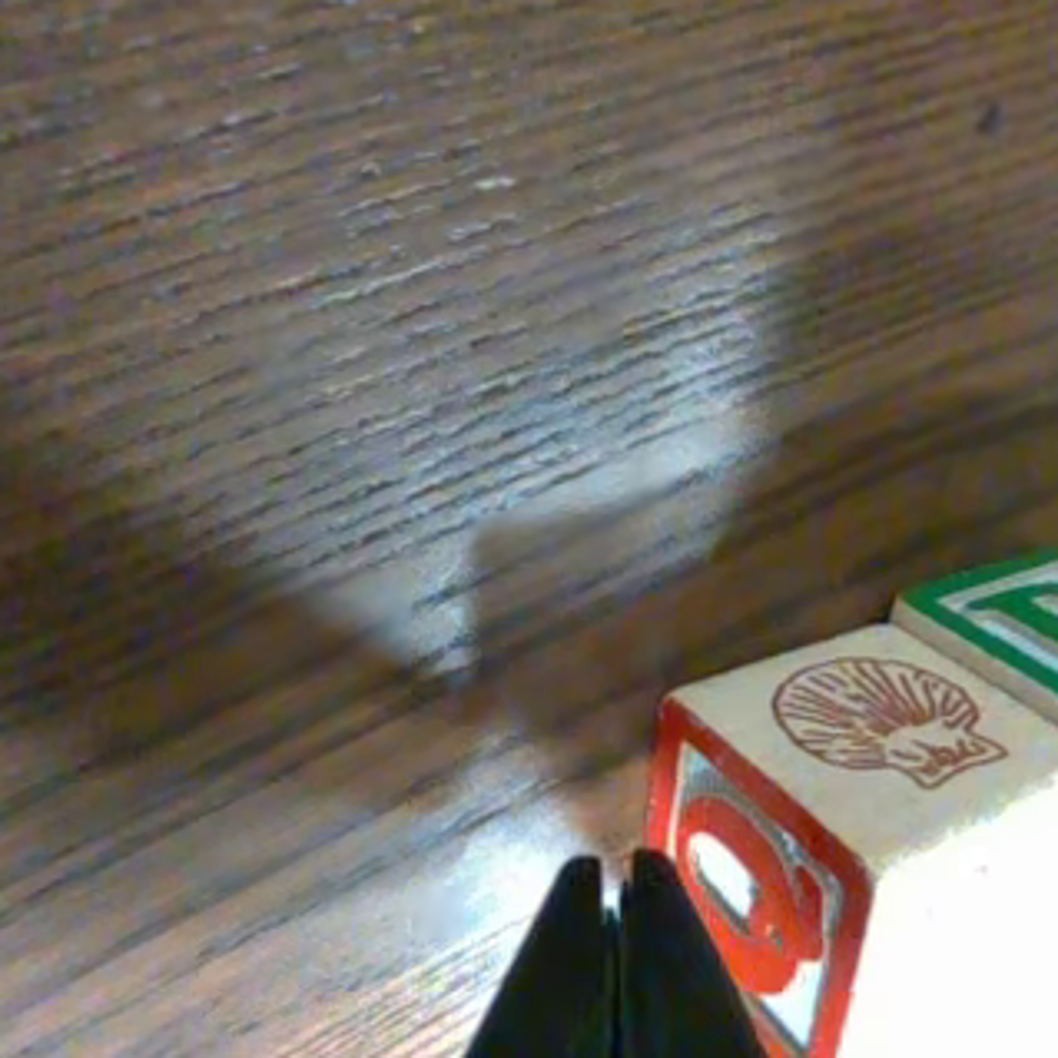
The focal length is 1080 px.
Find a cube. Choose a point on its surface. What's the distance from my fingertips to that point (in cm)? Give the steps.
Where the fingertips would meet: pixel (614, 912), depth: about 9.5 cm
Cube: pixel (847, 757), depth: about 10.0 cm
Forward = object depth - fingertip depth = 10.0 - 9.5 = 0.5 cm
Right of the fingertips: about 2.1 cm
Down from the fingertips: about -1.3 cm
Total distance = sqrt(forward^2 + right^2 + down^2) = sqrt(0.5^2 + 2.1^2 + (-1.3)^2) = 2.5 cm
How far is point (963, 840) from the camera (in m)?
0.093
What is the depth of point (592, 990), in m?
0.072
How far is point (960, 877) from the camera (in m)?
0.094
